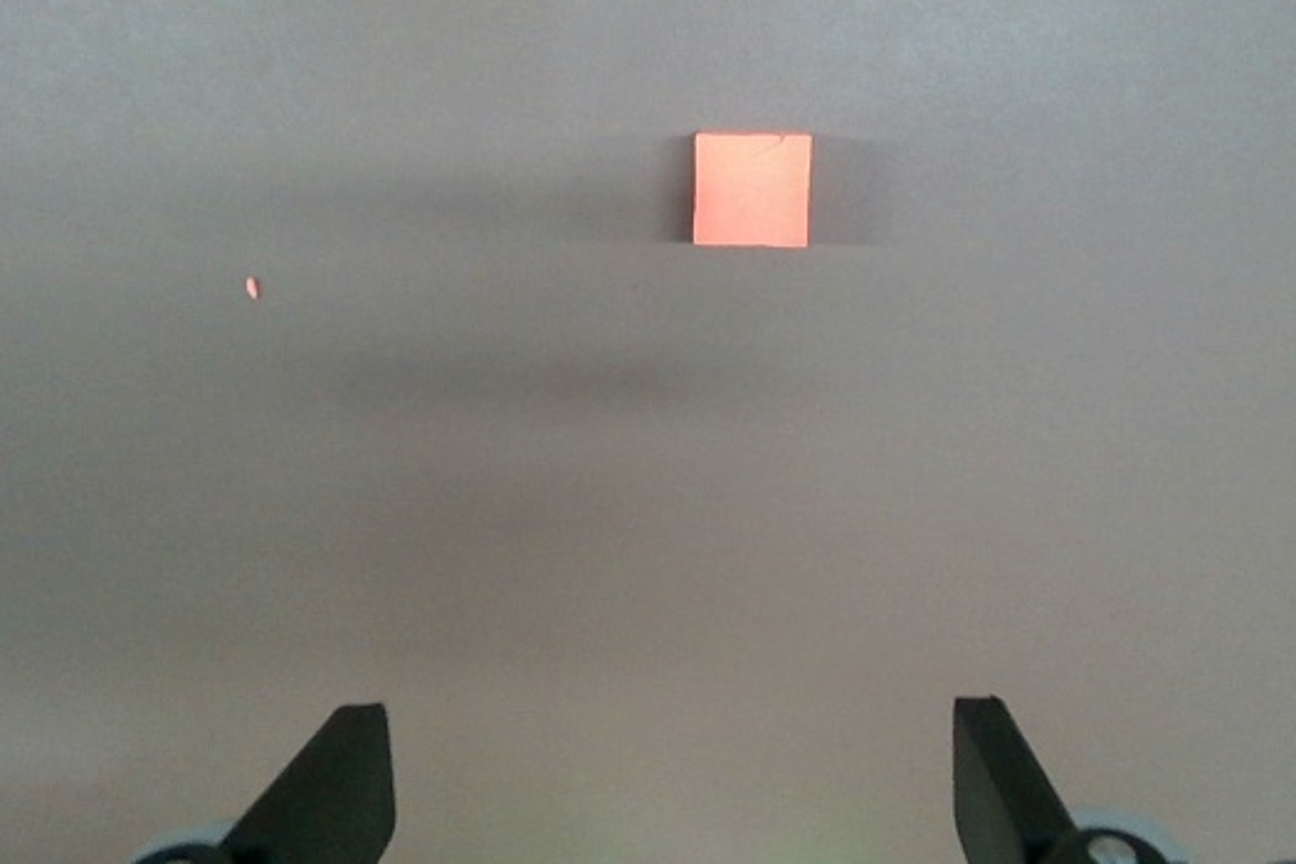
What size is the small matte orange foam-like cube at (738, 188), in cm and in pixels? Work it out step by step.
Real span: about 6.1 cm
Edges: (694, 188), (808, 188)
Span in pixels = 808 - 694 = 114 px
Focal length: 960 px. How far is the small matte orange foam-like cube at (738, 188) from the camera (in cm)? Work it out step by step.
Depth = focal length * real span / span in pixels = 960 * 6.1 / 114 = 51.4 cm
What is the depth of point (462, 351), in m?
0.608
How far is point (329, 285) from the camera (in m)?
0.599
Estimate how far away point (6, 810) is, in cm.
73.7
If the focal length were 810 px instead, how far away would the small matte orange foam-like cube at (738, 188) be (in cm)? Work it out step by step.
Depth = focal length * real span / span in pixels = 810 * 6.1 / 114 = 43.3 cm
